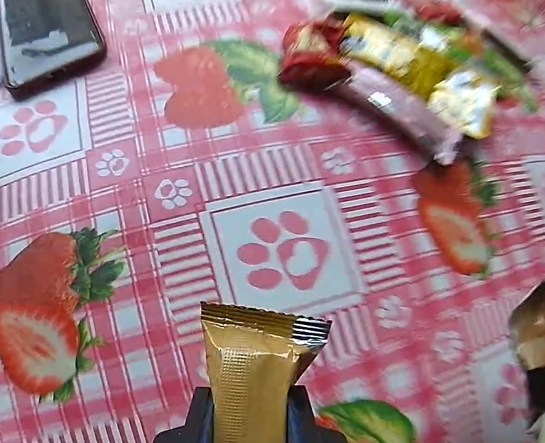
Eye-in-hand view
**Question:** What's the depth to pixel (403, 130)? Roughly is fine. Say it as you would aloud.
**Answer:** twenty-four centimetres

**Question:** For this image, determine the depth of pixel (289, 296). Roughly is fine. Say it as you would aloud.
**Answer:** twenty centimetres

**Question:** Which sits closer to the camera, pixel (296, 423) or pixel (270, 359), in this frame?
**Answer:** pixel (296, 423)

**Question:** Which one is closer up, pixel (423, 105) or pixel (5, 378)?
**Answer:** pixel (5, 378)

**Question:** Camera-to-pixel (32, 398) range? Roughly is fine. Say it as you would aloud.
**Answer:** sixteen centimetres

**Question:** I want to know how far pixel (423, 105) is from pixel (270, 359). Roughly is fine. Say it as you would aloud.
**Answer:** twenty-one centimetres

